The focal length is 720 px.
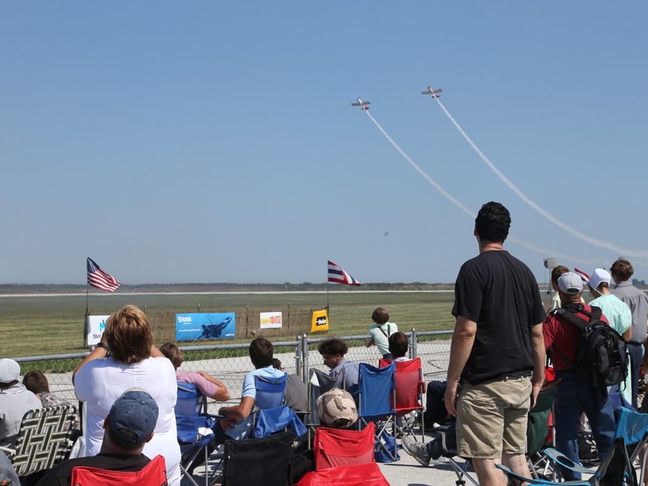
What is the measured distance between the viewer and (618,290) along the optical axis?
25.4 ft

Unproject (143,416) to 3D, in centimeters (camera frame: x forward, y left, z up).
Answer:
(299, 75, -72)

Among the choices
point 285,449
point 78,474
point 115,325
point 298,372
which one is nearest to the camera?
point 78,474

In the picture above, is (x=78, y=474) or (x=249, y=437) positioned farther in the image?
(x=249, y=437)

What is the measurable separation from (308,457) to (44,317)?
48.9 m

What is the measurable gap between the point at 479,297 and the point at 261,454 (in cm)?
159

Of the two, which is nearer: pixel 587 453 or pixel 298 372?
pixel 587 453

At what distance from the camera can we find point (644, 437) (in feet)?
14.7

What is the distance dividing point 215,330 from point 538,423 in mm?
23671

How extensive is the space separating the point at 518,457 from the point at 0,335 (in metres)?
30.9

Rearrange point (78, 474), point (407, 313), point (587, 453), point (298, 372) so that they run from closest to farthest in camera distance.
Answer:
point (78, 474), point (587, 453), point (298, 372), point (407, 313)

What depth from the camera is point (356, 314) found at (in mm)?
48870

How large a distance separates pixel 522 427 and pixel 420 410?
3.92 metres

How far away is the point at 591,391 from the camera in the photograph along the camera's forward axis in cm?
546

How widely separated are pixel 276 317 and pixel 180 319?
5.78m

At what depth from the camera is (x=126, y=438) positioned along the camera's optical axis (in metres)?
2.99

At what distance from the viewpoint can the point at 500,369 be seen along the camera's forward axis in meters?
4.19

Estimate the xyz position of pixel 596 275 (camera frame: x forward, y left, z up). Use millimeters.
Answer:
(7163, -2709, -324)

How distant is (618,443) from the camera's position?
14.0 ft

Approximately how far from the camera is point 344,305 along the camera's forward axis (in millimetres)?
67246

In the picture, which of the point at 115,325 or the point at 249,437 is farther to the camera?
the point at 249,437

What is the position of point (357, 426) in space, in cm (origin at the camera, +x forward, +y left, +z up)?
(697, -32, -178)

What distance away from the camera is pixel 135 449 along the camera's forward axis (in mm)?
3048
